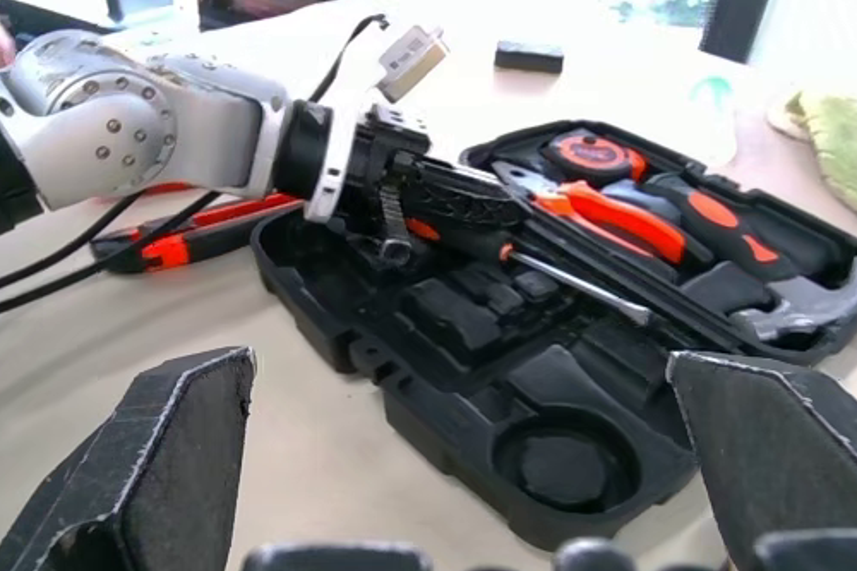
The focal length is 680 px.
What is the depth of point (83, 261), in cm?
36.5
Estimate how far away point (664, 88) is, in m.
0.549
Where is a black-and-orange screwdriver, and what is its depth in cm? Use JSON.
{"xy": [489, 246], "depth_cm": 35.1}
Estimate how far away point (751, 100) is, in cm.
57.7
